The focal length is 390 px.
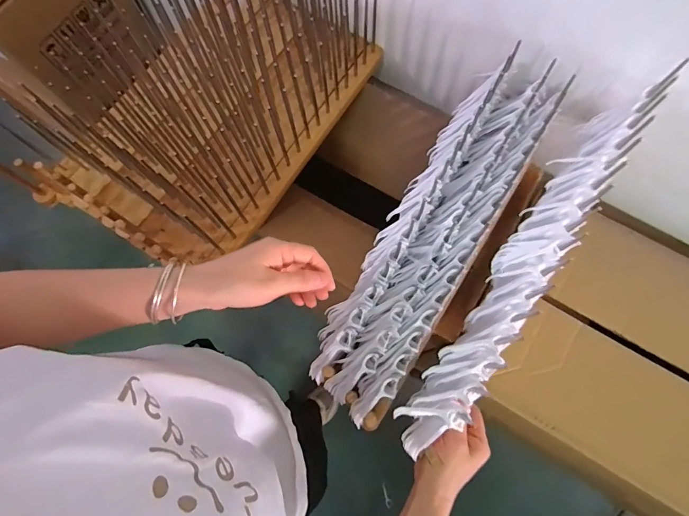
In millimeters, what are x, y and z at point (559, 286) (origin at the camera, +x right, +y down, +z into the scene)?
(303, 40, 543)

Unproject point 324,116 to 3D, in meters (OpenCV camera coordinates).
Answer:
(-0.032, -0.228, 0.617)

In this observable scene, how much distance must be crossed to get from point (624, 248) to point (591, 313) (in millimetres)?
108

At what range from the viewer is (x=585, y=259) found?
549mm

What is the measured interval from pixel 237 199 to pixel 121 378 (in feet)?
1.17

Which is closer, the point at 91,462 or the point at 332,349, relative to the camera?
the point at 91,462

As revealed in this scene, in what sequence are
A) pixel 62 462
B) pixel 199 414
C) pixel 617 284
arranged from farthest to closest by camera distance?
pixel 617 284
pixel 199 414
pixel 62 462

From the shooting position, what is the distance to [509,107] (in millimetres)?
519

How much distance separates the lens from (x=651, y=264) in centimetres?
54.1

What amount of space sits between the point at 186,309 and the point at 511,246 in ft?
1.10

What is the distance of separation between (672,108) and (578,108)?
101mm

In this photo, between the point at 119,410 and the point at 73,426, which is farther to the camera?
the point at 119,410

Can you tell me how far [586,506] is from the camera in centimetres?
120.2

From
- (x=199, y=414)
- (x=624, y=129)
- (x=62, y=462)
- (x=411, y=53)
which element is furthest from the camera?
(x=411, y=53)

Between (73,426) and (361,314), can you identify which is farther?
(361,314)

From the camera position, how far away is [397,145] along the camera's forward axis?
677 mm

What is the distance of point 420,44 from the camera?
608mm

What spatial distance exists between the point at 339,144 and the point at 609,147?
42.9 centimetres

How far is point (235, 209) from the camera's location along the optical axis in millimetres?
577

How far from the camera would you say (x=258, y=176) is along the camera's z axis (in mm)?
592

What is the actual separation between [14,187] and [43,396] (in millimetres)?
1793

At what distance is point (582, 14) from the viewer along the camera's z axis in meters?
0.48

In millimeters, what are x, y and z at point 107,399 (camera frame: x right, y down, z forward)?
(-149, 89, 242)
